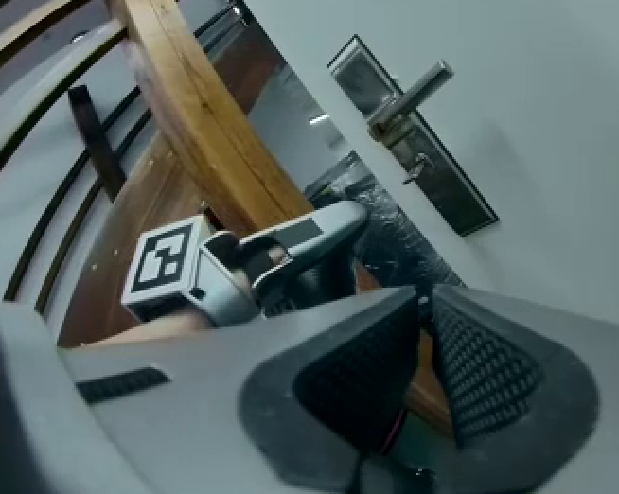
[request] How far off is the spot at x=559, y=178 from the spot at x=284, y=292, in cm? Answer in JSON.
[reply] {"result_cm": 33.9}
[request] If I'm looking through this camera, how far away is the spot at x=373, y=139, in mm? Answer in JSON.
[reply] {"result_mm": 373}
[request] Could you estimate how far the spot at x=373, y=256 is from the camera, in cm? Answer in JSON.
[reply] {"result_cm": 126.3}
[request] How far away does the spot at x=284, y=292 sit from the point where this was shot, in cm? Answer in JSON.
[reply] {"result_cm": 23.8}
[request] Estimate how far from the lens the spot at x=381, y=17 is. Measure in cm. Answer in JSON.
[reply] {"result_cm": 28.1}
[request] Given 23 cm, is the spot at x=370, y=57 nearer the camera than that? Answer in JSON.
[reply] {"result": false}
